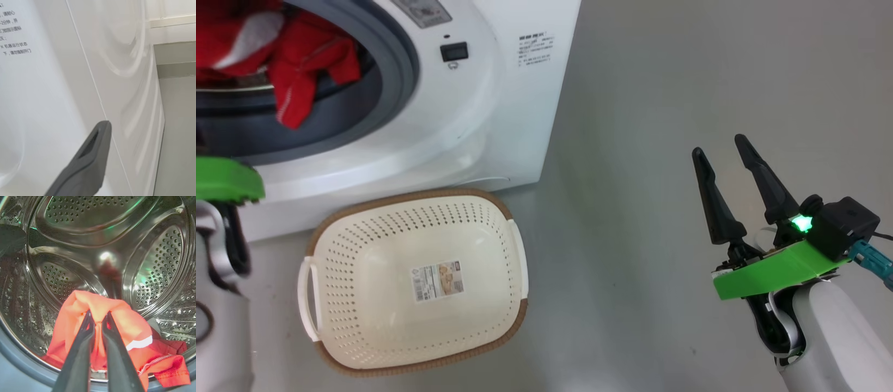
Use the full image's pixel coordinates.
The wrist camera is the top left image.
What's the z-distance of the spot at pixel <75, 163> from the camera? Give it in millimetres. I'd say 84mm.
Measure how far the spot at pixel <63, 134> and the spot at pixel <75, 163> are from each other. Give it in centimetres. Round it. Roughly 19cm.
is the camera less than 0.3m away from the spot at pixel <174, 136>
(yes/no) No.
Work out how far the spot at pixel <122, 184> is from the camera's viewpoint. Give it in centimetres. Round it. Looks like 35cm.
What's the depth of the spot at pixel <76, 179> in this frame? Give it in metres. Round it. Looks like 0.08m.
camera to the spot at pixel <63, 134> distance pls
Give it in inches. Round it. It's roughly 11in from the lens.
